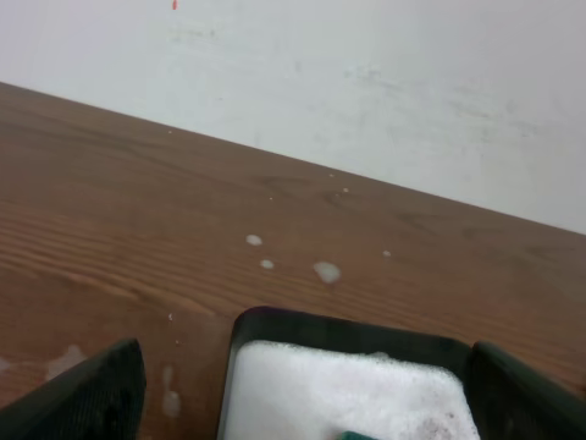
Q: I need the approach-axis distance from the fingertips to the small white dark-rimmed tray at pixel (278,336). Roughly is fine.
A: 6 in.
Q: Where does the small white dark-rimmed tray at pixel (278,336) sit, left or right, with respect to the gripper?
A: Left.
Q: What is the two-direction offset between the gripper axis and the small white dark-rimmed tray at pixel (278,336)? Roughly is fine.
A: 1 in to the left, 5 in down.
